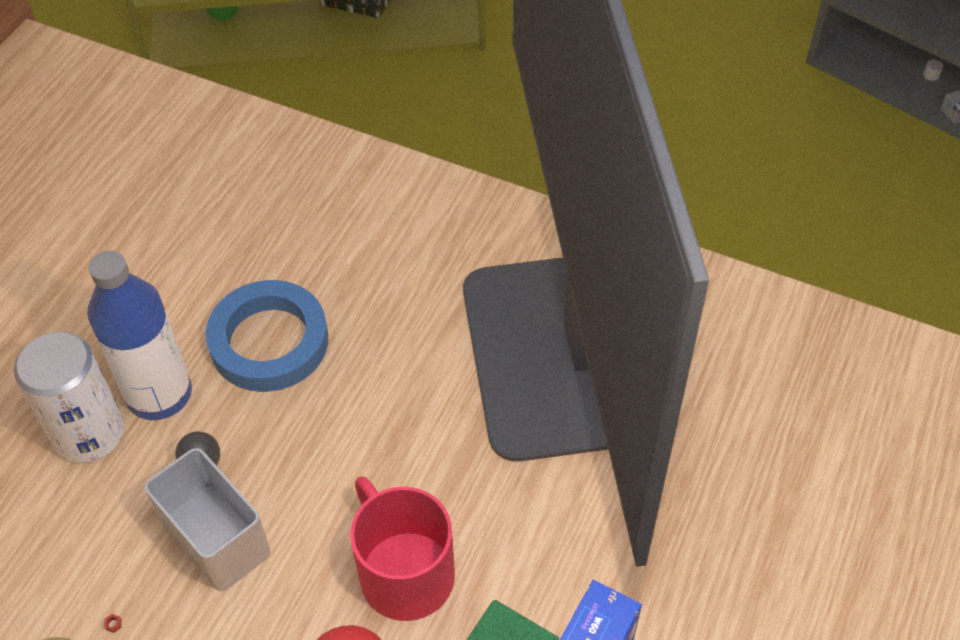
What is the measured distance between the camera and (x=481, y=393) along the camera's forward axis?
1193mm

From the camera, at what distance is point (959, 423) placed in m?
1.18

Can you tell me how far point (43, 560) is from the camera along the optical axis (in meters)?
1.11

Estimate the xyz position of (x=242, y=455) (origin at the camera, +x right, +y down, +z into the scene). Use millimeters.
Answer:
(-216, 123, 1168)

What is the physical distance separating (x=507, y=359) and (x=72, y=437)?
1.308 feet

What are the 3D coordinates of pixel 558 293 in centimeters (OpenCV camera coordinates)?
(7.7, -2.6, 125.7)

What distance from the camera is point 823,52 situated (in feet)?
8.29

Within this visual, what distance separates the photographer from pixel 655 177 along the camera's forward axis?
28.46 inches

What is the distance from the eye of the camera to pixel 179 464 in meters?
1.09

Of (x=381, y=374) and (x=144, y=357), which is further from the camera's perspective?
(x=381, y=374)

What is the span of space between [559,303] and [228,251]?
1.123 feet

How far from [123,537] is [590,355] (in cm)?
44.1

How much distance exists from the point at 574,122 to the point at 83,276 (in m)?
0.58

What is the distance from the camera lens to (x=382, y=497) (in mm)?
1053

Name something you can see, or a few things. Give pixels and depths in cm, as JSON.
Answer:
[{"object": "monitor", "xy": [607, 265], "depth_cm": 90.8}, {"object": "can", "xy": [69, 396], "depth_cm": 107.7}]

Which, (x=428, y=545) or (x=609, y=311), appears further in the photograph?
(x=428, y=545)

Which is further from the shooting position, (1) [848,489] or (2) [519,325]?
(2) [519,325]

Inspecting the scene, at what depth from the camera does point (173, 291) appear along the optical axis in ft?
4.19
